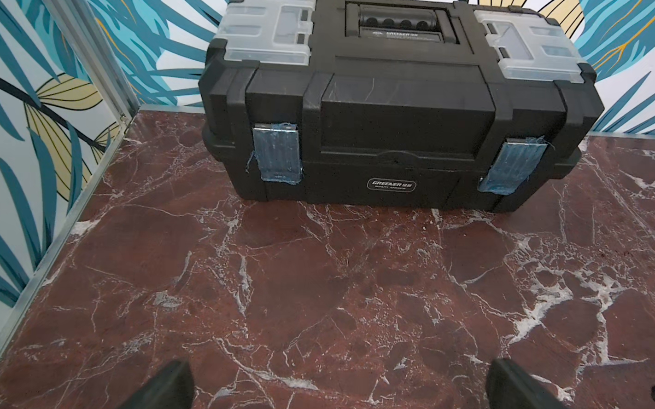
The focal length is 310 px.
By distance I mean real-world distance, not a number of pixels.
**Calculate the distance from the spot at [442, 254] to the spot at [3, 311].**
Roughly 52.9 centimetres in a straight line.

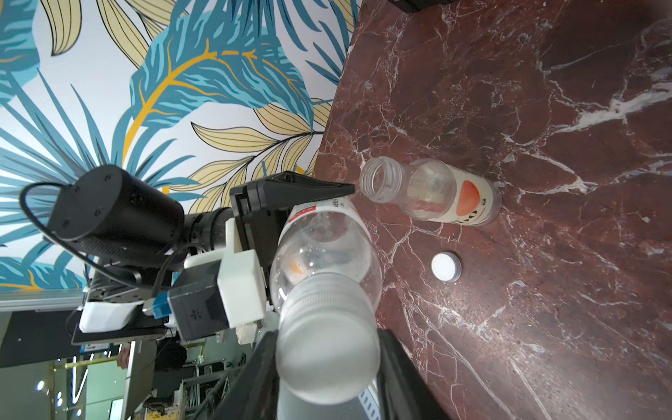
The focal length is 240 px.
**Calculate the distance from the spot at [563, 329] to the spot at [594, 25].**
Roughly 30.0 centimetres in a straight line.

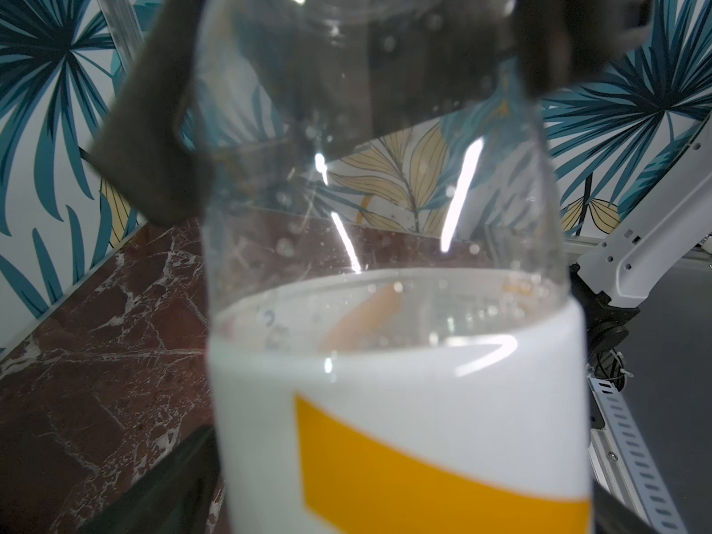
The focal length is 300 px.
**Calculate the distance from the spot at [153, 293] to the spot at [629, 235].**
Roughly 65.0 centimetres in a straight line.

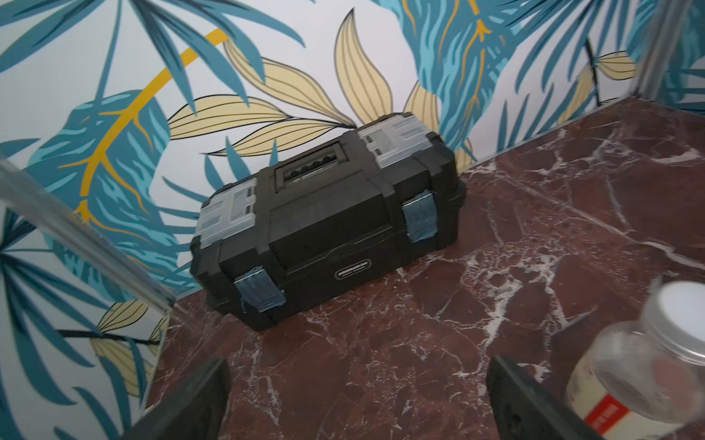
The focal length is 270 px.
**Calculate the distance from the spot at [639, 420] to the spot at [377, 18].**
Roughly 53.9 centimetres in a straight line.

